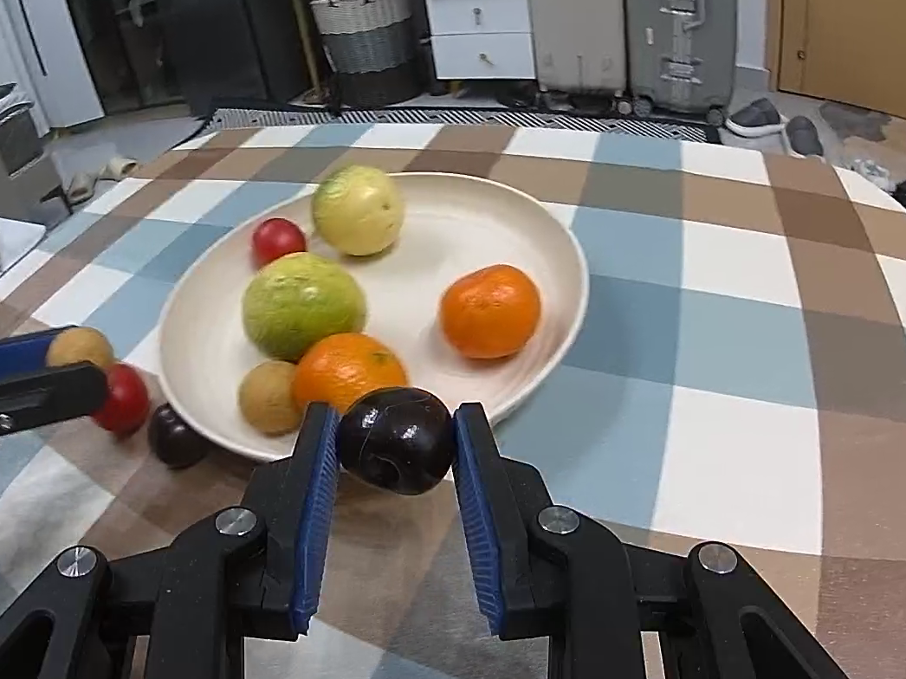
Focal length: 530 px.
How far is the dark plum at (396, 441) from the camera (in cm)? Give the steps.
Physical size ≈ 2.4 cm
Edge pixels: (396, 387), (396, 494)
Apparent size = 494 - 387 = 107 px
Distance = focal length * physical size / apparent size = 530 * 2.4 / 107 = 11.9 cm
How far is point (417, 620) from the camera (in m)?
0.139
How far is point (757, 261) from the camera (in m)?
0.233
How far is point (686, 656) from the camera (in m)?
0.058
